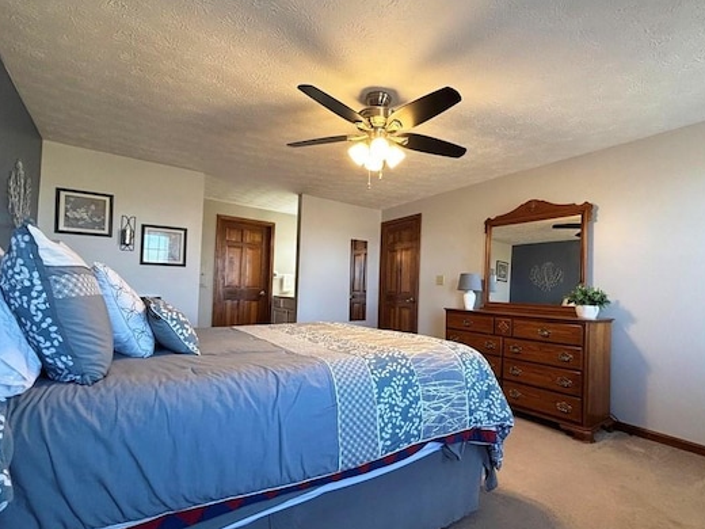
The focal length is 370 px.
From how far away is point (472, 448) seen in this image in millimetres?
1716

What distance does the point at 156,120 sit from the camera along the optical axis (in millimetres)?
3012

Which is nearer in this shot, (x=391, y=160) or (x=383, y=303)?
(x=391, y=160)

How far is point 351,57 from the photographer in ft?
6.82

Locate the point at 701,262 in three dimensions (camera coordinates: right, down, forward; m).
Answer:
(2.52, -0.01, 2.53)

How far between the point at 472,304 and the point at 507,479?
2.06m

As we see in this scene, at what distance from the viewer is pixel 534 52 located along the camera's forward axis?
76.5 inches

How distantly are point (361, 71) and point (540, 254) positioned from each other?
244 centimetres

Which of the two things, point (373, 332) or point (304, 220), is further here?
point (304, 220)

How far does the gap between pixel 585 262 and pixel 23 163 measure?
457cm

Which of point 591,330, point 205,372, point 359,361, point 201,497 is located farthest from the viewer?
point 591,330

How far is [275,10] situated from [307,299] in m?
3.76

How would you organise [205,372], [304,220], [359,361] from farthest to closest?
[304,220] → [359,361] → [205,372]

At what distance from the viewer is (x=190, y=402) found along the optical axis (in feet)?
3.52

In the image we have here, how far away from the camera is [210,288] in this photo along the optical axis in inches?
229

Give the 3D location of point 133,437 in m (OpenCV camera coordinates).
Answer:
(-0.55, 0.44, 0.97)

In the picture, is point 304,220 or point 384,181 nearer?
point 384,181

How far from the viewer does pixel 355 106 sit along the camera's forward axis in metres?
2.62

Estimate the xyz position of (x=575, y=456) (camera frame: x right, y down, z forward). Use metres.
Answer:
(1.51, 1.30, 2.38)

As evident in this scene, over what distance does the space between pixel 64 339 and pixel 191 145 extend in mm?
2809

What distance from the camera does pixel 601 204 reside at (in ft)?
10.3

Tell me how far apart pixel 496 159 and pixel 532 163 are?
1.27 feet

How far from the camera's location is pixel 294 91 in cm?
248
